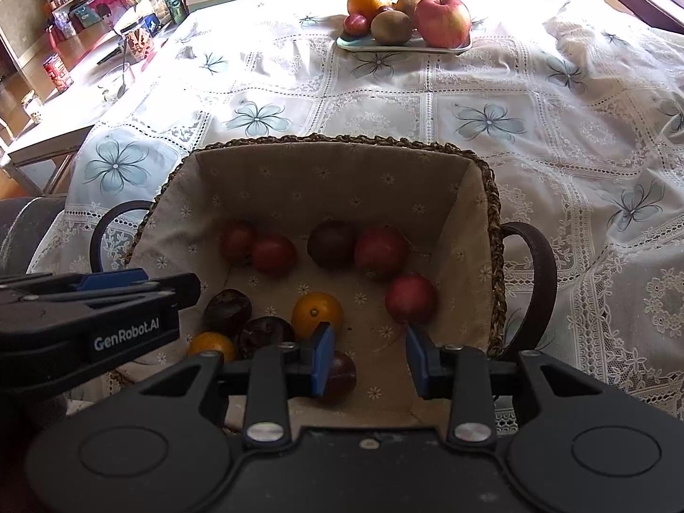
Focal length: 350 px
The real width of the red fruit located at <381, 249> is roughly 1.5 in.
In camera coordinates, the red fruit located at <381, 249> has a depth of 9.9 in.
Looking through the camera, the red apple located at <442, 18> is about 14.2 in away.
